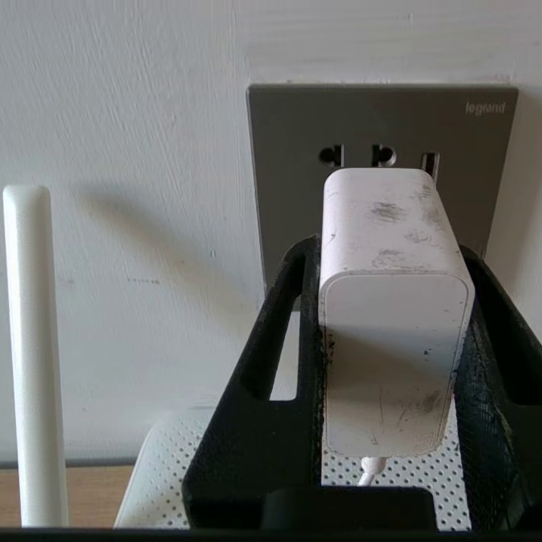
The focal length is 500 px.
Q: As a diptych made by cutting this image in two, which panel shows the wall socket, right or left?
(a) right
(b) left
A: a
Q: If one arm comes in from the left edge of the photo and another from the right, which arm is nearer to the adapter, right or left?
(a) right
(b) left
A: a
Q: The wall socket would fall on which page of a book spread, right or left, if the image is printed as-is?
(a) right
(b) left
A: a
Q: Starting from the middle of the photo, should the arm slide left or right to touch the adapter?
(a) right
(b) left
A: a
